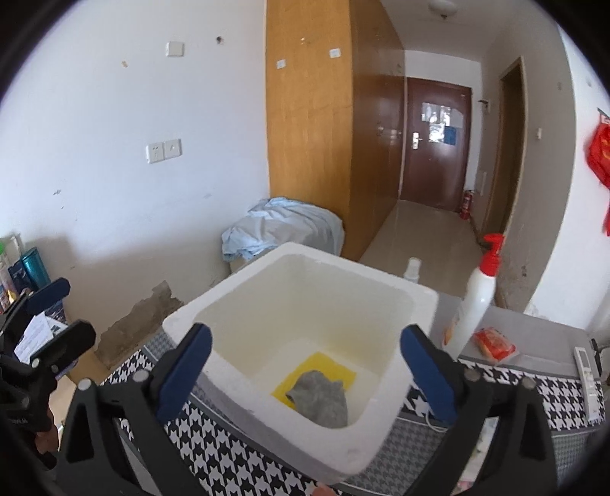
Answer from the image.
- Report the point-to-point distance between the grey soft cloth at (320, 398) and the foam box at (236, 305). Answer in metres. Leave out the unit.
= 0.121
- Estimate the camera's range to the foam box at (236, 305). Answer in metres. Leave out the unit.
= 0.209
- Does the grey soft cloth at (320, 398) or the spot at (179, 206) sit farther from the camera?
= spot at (179, 206)
- What is the depth value of the orange packet at (493, 343) (metres)? Leave out the unit.
= 0.274
- In this picture, how far from the camera is the spot at (374, 108) (metres)? Leave out the unit.
= 1.399
- Tell me the distance from the viewpoint to the spot at (435, 267). Answer in metres. Leave out the unit.
= 1.843
